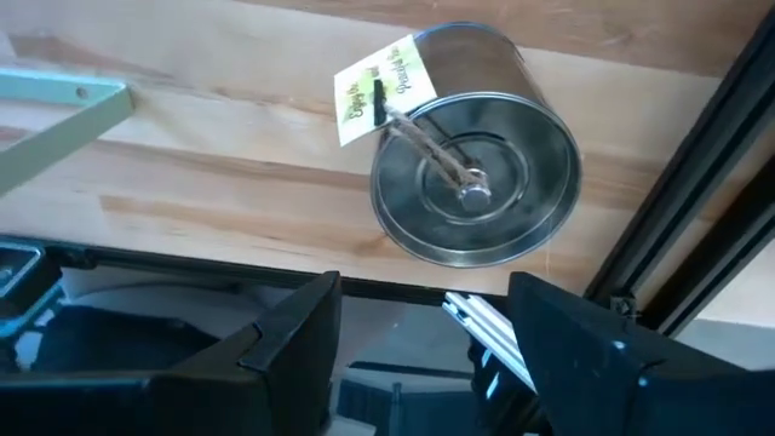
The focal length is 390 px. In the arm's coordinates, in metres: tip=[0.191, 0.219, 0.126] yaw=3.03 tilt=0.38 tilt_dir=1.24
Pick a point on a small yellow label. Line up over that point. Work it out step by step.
Small yellow label: at (388, 82)
Spot straight below the gripper: (434, 180)
Error right in the picture ≈ -0.019 m
Error up in the picture ≈ 0.026 m
Picture right, in the arm's axes = (cos(yaw), sin(yaw)) = (cos(3.03), sin(3.03)) = (-0.994, 0.111)
Picture up, in the arm's axes = (-sin(yaw), cos(yaw)) = (-0.111, -0.994)
Move = error right × picture right + error up × picture up = -0.019 × (-0.994, 0.111) + 0.026 × (-0.111, -0.994) = (0.016, -0.028) m
Target = tip + move = (0.191, 0.219) + (0.016, -0.028) = (0.207, 0.191) m
Distance to move = √(0.016² + (-0.028)²) = 0.032 m
Lined up before moving (within 0.02 m)? 0.032 ≥ 0.02, so no
